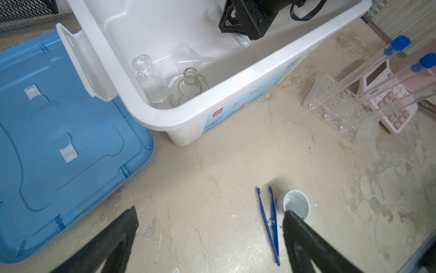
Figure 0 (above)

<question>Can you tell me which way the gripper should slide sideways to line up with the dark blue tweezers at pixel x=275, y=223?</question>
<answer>Right.</answer>
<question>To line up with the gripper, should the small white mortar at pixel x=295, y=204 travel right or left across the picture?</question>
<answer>Left.</answer>
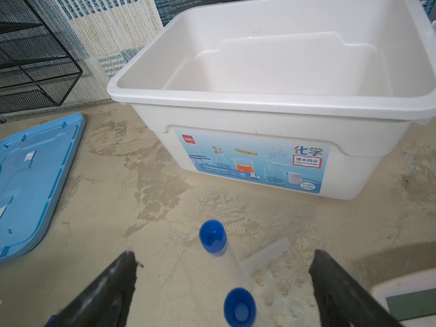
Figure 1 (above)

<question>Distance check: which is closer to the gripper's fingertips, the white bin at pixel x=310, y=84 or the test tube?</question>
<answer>The test tube.</answer>
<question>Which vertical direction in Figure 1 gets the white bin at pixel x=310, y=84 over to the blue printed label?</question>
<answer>Down.</answer>
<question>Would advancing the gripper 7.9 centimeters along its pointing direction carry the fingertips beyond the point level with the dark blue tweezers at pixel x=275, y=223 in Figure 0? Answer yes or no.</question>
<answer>No.</answer>
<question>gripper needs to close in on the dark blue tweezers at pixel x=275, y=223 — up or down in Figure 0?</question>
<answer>Down.</answer>
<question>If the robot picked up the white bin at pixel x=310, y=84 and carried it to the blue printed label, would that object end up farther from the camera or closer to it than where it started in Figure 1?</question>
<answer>Closer.</answer>
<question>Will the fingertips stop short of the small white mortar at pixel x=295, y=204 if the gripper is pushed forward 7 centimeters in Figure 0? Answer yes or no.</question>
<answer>Yes.</answer>
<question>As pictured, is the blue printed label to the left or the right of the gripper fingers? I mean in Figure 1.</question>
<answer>Right.</answer>
